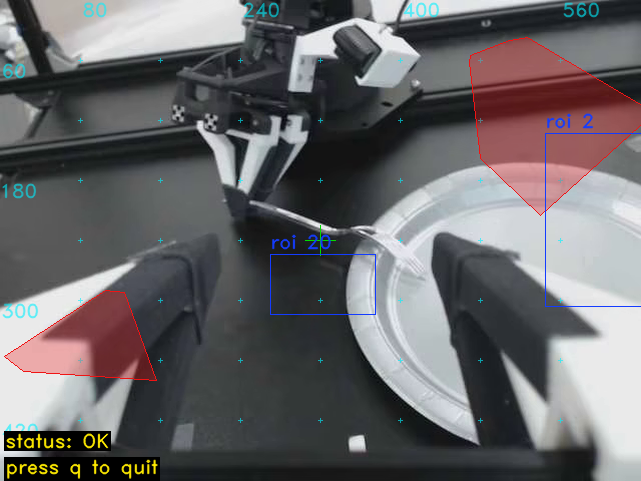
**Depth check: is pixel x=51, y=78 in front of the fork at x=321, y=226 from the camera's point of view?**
No

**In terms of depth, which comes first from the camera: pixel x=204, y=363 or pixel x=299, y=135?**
Pixel x=204, y=363

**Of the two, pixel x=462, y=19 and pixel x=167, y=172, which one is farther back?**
Pixel x=462, y=19

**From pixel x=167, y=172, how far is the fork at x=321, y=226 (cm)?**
About 17.7 cm

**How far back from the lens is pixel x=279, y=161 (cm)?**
About 48.7 cm

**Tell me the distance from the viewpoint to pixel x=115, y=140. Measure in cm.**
About 61.6 cm

